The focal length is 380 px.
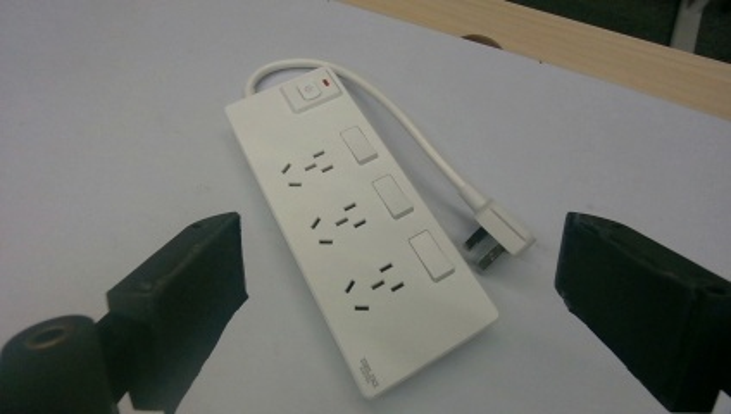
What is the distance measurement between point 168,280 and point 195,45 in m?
0.321

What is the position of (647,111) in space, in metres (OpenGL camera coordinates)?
(0.222, 0.075, -0.293)

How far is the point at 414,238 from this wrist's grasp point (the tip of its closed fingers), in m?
0.112

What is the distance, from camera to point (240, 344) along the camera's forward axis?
22.1cm

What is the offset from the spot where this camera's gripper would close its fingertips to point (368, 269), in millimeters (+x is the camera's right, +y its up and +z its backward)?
(-7, -30, -102)

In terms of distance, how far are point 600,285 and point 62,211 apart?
0.315m

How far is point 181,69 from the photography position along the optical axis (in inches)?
12.33

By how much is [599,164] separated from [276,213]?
232 mm

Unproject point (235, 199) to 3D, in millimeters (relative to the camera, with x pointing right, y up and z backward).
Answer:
(-90, 5, -262)

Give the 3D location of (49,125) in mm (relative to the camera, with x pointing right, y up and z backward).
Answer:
(-246, 63, -289)

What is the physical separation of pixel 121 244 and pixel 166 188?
4.6 cm

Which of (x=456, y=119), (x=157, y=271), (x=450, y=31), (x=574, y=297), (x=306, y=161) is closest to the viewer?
(x=157, y=271)

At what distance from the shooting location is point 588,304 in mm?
87

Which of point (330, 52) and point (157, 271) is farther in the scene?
point (330, 52)

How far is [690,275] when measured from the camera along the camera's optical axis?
6.6 cm

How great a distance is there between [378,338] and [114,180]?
8.62 inches

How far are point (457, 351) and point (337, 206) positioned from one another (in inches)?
4.41

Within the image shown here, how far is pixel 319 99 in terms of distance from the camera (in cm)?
26.5

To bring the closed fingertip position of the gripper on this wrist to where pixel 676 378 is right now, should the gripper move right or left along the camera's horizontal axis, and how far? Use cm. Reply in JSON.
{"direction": "right", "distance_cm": 4.7}

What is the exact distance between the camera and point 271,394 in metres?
0.210

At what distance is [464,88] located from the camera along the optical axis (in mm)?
303

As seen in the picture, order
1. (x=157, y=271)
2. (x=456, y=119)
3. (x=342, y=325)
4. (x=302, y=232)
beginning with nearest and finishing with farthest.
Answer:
(x=157, y=271), (x=342, y=325), (x=302, y=232), (x=456, y=119)

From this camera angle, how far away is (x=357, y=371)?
0.193 m

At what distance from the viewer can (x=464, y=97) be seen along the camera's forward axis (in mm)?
300

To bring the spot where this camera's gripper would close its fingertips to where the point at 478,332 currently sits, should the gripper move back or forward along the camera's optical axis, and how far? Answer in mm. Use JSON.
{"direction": "forward", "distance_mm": 89}

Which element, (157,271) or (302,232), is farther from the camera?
(302,232)
